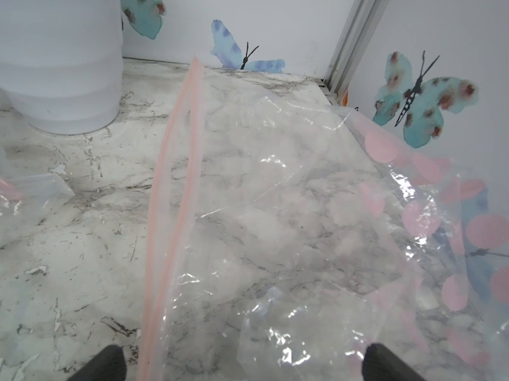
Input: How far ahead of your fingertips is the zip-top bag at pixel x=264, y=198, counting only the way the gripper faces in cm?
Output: 16.3 centimeters
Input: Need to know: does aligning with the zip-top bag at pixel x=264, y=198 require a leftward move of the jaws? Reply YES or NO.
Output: NO
